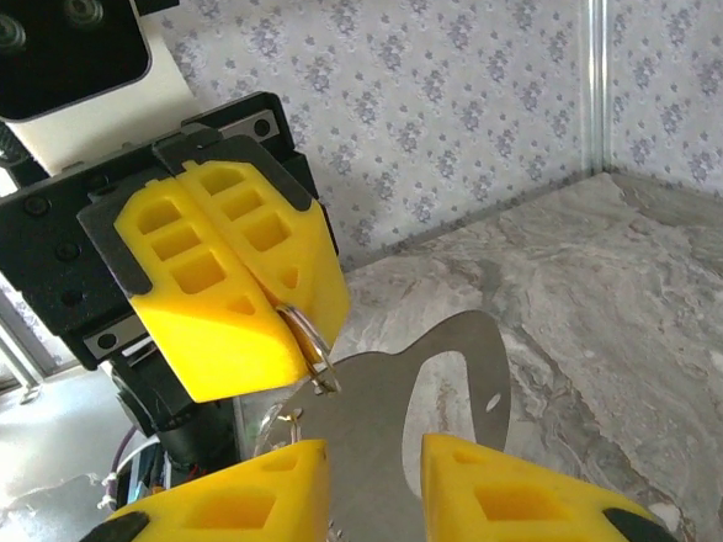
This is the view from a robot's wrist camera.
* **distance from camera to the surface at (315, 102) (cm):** 71.3
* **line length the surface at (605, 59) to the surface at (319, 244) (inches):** 34.9
